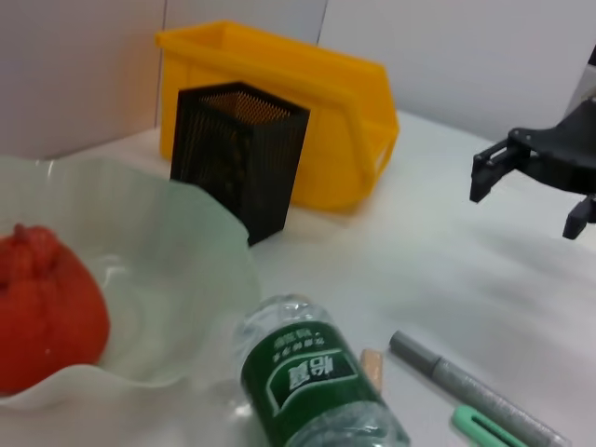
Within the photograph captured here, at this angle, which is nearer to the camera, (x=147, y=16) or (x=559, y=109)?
(x=147, y=16)

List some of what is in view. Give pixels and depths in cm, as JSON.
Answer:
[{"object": "bottle", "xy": [313, 382], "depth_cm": 25.3}, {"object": "holder", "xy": [240, 158], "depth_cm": 39.7}, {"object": "bin", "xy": [307, 103], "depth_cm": 48.0}]

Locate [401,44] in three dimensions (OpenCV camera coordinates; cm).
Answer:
(17.5, -29.0, 90.9)

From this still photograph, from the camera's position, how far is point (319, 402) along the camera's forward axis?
24.5cm

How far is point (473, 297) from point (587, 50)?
1.838ft

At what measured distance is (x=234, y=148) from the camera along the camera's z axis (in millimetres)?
397

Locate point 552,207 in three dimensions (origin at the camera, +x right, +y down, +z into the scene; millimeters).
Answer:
(304, -22, 667)

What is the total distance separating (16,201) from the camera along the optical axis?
385 millimetres

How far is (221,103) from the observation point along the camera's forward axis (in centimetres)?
45.2

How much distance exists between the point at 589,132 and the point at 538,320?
0.155m

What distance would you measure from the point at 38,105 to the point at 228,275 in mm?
258

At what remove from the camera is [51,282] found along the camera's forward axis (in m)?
0.279

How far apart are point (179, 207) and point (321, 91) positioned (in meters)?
0.162

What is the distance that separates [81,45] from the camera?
49.2 cm

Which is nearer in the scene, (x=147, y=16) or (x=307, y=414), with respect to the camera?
(x=307, y=414)

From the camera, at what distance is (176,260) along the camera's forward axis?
0.388 m

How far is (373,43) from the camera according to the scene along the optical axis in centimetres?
92.3

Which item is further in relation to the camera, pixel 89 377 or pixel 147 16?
pixel 147 16
